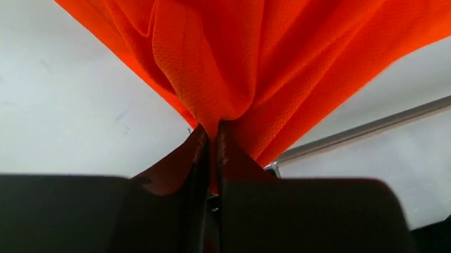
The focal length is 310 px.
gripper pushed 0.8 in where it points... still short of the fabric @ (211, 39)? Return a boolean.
true
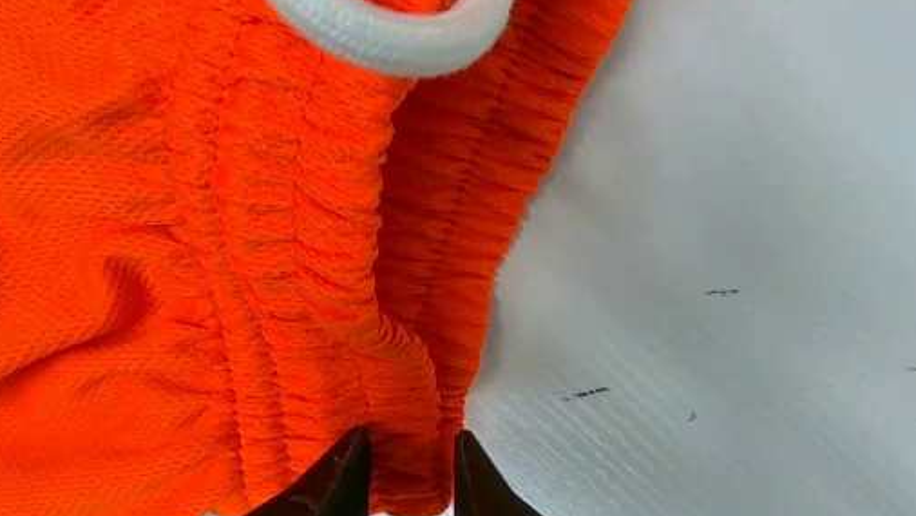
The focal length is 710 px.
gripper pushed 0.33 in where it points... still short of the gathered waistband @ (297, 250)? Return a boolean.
true
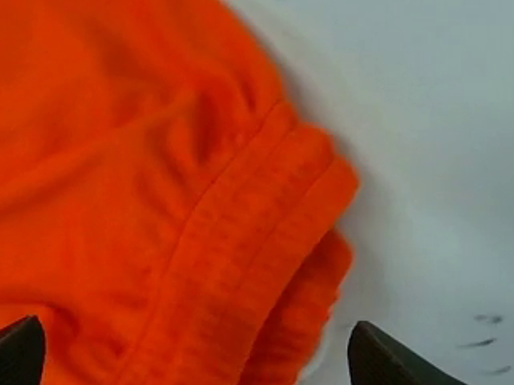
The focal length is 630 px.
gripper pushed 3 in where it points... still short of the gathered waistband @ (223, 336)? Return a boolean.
false
